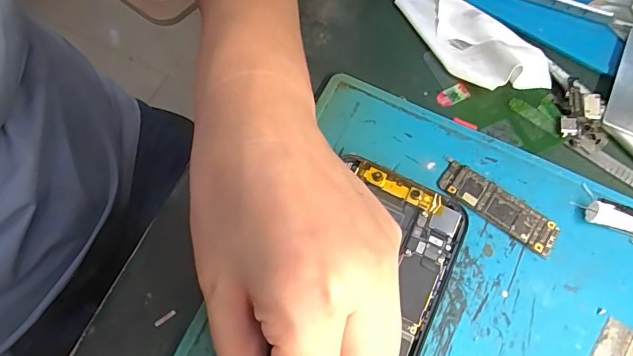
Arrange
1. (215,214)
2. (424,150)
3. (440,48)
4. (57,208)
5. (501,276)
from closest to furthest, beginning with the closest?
(215,214)
(501,276)
(424,150)
(440,48)
(57,208)

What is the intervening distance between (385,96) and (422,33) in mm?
56

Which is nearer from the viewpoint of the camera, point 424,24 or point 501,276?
point 501,276

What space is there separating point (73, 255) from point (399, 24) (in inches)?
11.78

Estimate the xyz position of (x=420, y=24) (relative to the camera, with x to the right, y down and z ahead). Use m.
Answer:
(0.065, -0.097, 0.277)

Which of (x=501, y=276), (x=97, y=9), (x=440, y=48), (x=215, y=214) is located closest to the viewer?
(x=215, y=214)

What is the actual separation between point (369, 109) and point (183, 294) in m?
0.140

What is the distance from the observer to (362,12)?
0.279 m

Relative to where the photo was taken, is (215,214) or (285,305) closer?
(285,305)

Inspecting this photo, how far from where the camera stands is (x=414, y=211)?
0.219 meters

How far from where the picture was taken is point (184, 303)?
7.85 inches

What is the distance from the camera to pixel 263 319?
0.431 ft

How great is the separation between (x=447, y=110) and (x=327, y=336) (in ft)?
0.552

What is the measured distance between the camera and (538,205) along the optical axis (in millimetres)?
229

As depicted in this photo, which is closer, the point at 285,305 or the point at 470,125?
the point at 285,305

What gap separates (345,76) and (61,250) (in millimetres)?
248

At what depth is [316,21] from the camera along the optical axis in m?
0.274

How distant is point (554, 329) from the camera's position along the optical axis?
0.677 ft

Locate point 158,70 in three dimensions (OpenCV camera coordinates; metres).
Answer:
(-0.427, -0.289, 1.160)

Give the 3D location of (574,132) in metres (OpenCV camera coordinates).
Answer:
(0.145, -0.025, 0.247)

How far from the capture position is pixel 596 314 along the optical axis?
0.687 feet

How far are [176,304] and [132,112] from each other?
0.316 metres

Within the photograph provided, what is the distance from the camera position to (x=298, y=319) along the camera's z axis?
0.125m
